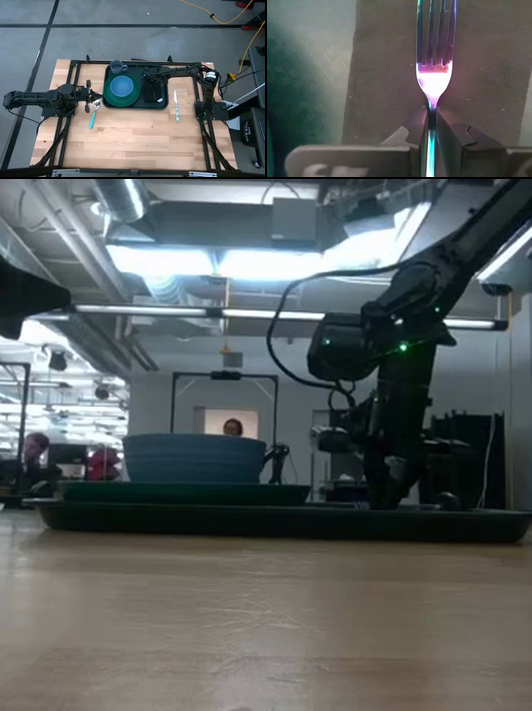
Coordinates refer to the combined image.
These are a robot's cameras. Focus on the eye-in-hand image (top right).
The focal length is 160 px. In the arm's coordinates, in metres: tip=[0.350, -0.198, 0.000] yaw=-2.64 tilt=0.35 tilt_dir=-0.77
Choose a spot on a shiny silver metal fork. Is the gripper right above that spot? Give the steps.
Shiny silver metal fork: at (434, 79)
Where the gripper would land: (432, 115)
Offset right in the picture ~ 0.001 m
Offset up in the picture ~ 0.023 m
Picture right, in the arm's axes = (cos(yaw), sin(yaw)) = (cos(-2.64), sin(-2.64)) = (-0.877, -0.481)
Picture up, in the arm's axes = (-sin(yaw), cos(yaw)) = (0.481, -0.877)
Move = offset right * picture right + offset up * picture up = 0.001 * (-0.877, -0.481) + 0.023 * (0.481, -0.877) = (0.010, -0.021) m
Target = tip + move = (0.350, -0.198) + (0.010, -0.021) = (0.360, -0.219) m
Distance to move = sqrt(0.010**2 + (-0.021)**2) = 0.023 m
Lined up (within 0.02 m)? 0.023 >= 0.02, so no
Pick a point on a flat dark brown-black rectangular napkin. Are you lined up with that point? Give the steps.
Flat dark brown-black rectangular napkin: at (481, 74)
Where the gripper would land: (432, 115)
Offset right in the picture ~ 0.031 m
Offset up in the picture ~ 0.027 m
Picture right, in the arm's axes = (cos(yaw), sin(yaw)) = (cos(-2.64), sin(-2.64)) = (-0.877, -0.481)
Picture up, in the arm's axes = (-sin(yaw), cos(yaw)) = (0.481, -0.877)
Move = offset right * picture right + offset up * picture up = 0.031 * (-0.877, -0.481) + 0.027 * (0.481, -0.877) = (-0.014, -0.039) m
Target = tip + move = (0.350, -0.198) + (-0.014, -0.039) = (0.336, -0.237) m
Distance to move = sqrt((-0.014)**2 + (-0.039)**2) = 0.041 m
Lined up (within 0.02 m)? 0.041 >= 0.02, so no
